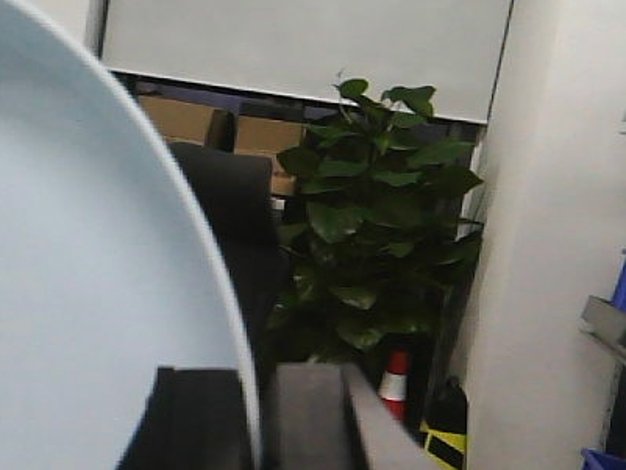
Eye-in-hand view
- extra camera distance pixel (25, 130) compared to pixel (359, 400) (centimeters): 4
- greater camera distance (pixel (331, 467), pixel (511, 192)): pixel (511, 192)
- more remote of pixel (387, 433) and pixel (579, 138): pixel (579, 138)
